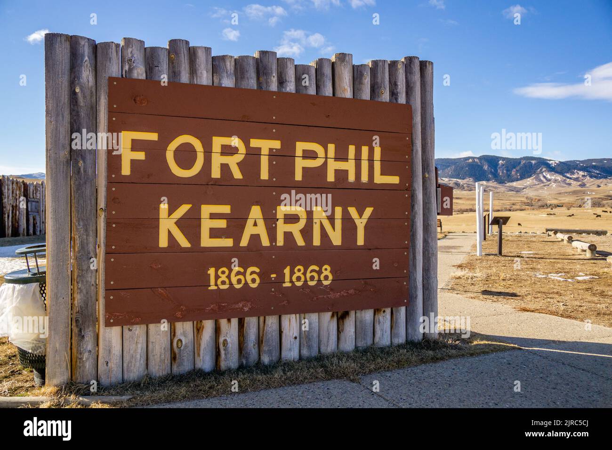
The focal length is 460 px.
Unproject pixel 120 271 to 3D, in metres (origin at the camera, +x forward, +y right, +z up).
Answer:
(3.91, -1.57, -0.40)

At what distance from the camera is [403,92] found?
16.3 ft

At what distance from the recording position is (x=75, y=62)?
3.93 meters

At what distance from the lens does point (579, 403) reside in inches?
141

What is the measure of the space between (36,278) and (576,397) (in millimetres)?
4691

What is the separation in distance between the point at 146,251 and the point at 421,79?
3.45 meters

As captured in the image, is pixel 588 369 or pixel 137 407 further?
pixel 588 369

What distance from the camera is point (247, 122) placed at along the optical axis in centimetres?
425

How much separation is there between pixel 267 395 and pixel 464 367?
193 centimetres

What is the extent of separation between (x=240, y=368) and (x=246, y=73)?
2.77 meters

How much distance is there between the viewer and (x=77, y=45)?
3.92 meters

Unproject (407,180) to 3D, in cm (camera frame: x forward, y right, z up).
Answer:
(488, 108, 47)

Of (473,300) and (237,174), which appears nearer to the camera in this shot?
(237,174)

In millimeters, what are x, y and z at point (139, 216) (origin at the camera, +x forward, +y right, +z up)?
(3945, -1432, 71)

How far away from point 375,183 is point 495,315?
10.9 feet

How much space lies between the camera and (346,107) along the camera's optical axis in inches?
183

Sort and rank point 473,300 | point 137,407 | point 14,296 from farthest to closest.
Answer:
point 473,300 → point 14,296 → point 137,407

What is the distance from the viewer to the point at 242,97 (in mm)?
4250

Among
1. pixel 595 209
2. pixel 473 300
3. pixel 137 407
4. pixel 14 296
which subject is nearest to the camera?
pixel 137 407

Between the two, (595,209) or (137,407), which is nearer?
(137,407)

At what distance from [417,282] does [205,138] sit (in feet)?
8.79

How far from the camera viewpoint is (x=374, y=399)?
362cm

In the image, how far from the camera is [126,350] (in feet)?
13.1
